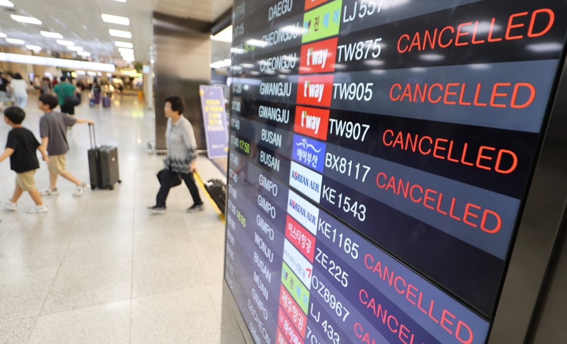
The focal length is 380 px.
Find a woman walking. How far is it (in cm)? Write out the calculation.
Pixel: (178, 155)
Edge pixels: (179, 96), (187, 210)
Span in the image = √((187 − 179)² + (210 − 96)²) = 114 px
Actual span ≈ 145.7 cm
Depth = focal length × actual span / span in the image = 380 × 145.7 / 114 = 485.7 cm
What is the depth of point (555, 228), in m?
0.981
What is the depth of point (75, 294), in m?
3.279
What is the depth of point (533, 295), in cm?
101.6
